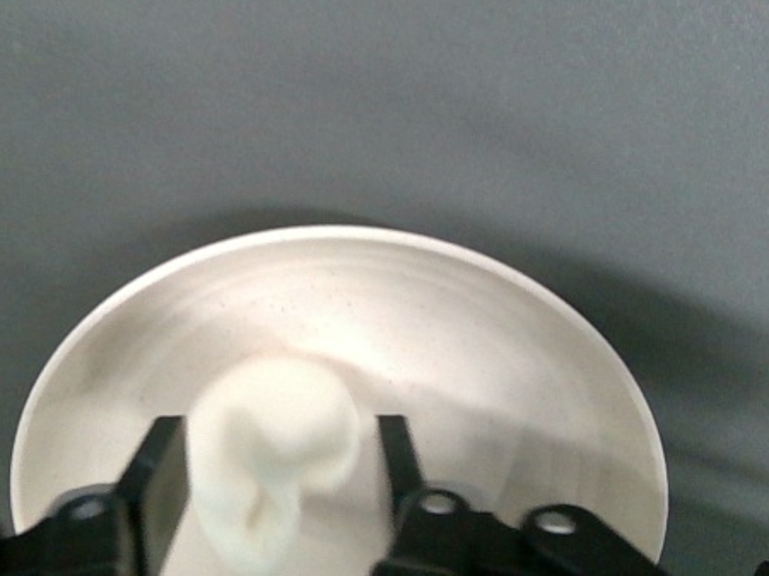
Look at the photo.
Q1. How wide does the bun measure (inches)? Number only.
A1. 2.0

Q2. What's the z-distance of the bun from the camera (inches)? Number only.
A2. 8.4

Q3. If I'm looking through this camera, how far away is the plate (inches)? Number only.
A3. 7.9

